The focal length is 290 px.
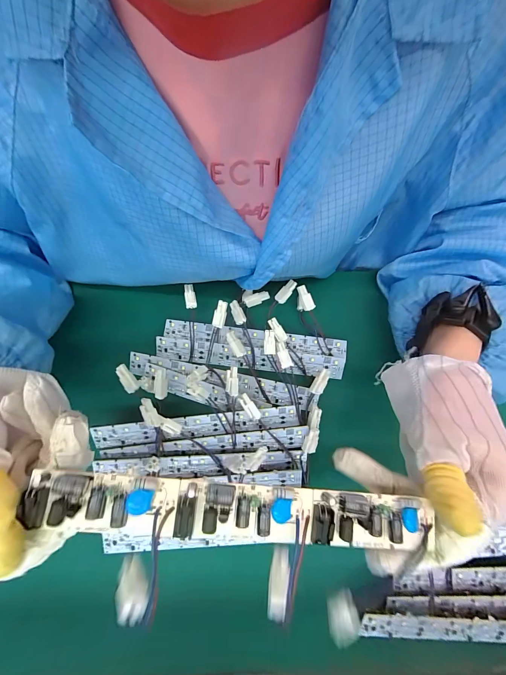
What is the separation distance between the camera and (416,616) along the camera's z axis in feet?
0.75

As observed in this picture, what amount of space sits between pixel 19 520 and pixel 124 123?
19.5cm

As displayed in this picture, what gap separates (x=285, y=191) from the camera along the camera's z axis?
176mm

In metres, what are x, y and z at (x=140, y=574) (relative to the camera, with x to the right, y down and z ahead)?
(-0.057, 0.120, 0.147)

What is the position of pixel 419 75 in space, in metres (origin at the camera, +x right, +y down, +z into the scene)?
(0.092, -0.145, 0.161)

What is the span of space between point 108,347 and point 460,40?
0.34 meters

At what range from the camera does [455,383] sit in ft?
0.60

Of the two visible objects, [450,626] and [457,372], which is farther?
[450,626]

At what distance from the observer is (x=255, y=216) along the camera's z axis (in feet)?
0.70

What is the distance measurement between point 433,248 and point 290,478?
25.0cm

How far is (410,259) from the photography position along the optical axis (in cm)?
28.8

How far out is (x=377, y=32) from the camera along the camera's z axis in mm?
138

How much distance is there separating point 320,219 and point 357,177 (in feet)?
0.11

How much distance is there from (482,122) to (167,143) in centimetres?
20.8

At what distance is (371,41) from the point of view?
140mm

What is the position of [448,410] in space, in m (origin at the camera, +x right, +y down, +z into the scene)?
(0.115, 0.043, 0.170)

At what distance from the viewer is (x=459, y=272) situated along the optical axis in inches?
9.94

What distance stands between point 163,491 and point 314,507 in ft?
0.24

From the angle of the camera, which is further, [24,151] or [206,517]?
[24,151]

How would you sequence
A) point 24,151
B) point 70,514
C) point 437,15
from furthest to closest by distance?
point 24,151, point 437,15, point 70,514

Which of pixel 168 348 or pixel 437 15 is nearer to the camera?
pixel 437 15

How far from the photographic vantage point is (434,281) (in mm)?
251

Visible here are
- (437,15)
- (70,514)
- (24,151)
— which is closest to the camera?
(70,514)
